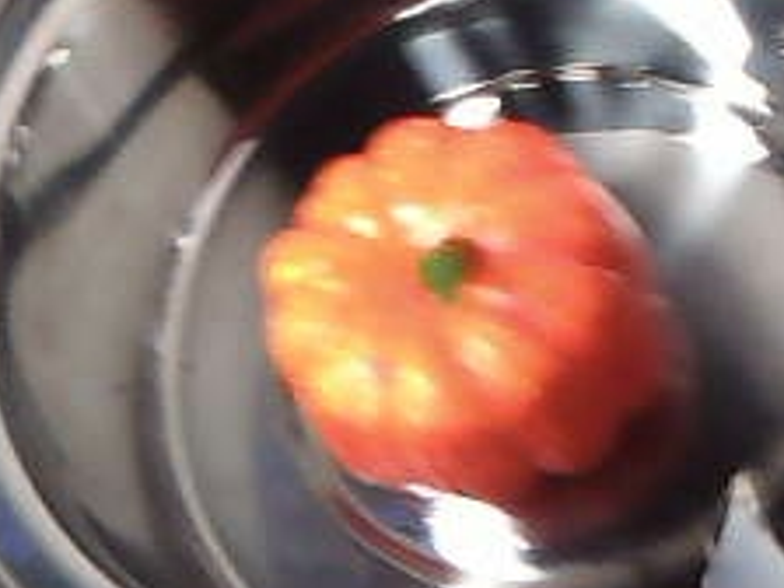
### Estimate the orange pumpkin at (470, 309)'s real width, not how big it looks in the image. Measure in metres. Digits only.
0.072

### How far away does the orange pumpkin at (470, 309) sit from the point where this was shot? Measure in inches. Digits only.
11.8

